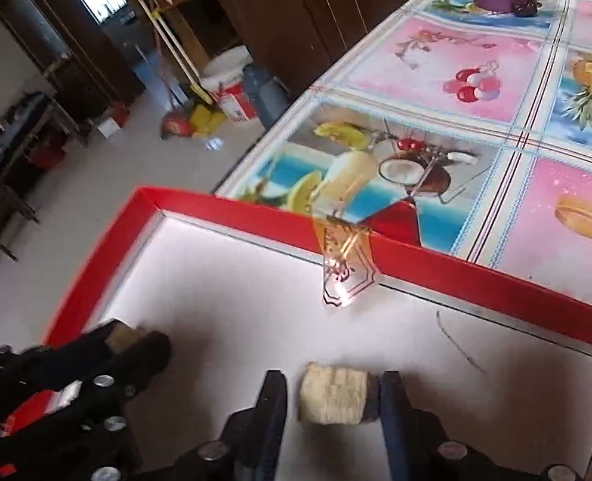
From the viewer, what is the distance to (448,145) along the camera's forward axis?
7.41 inches

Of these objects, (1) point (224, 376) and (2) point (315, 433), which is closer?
(2) point (315, 433)

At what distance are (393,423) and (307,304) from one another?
7.7cm

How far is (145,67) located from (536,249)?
404.2 centimetres

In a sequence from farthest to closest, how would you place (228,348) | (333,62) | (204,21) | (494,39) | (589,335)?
(204,21) → (333,62) → (494,39) → (228,348) → (589,335)

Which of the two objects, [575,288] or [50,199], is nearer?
[575,288]

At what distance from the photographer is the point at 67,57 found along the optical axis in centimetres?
280.9

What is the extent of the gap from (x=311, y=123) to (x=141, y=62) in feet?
13.010

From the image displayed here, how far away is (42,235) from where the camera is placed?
2.302 m

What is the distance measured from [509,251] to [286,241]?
9.9 cm

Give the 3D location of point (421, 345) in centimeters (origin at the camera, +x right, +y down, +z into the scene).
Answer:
(4.6, 3.8, 12.6)

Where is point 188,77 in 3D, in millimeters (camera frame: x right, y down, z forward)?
(-603, -912, 1840)

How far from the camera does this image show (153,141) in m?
2.214

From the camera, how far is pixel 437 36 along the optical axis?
0.865 ft

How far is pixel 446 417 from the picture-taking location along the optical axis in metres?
0.108

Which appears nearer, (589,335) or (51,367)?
(589,335)

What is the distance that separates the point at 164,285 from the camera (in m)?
0.192

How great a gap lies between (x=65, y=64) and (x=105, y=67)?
0.642 meters

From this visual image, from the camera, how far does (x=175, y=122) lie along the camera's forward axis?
201.7cm

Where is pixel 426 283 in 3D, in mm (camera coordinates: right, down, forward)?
(48, 15, 128)

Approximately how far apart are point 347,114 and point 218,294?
5.43 inches

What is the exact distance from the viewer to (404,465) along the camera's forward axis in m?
0.065

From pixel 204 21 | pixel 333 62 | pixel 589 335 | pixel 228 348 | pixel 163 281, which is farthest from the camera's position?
pixel 204 21
